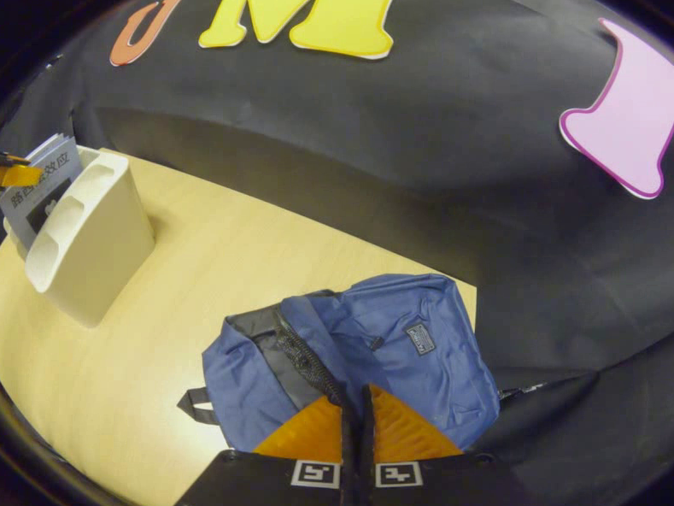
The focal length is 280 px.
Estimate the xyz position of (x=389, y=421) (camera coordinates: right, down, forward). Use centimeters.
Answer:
(2.1, 8.3, 9.6)

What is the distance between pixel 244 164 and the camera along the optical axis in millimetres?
448

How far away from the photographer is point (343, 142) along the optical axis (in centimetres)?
34.7

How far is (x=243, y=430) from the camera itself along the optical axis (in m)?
0.246

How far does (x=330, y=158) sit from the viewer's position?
1.236 ft

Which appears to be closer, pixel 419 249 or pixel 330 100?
pixel 330 100

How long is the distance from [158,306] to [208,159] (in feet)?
1.057

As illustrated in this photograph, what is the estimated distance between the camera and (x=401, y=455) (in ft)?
0.230

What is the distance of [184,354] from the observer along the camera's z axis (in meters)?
0.315

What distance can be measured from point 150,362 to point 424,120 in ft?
1.678

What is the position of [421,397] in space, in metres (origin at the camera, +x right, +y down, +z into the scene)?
(0.101, 0.201, 0.283)

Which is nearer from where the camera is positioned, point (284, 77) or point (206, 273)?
point (284, 77)

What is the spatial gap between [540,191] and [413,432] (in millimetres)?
350

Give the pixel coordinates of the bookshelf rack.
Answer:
[90,247]

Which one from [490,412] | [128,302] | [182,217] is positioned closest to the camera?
[490,412]

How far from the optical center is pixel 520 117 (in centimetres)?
22.7

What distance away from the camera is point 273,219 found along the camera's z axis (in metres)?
0.492

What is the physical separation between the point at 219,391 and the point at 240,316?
0.390 ft
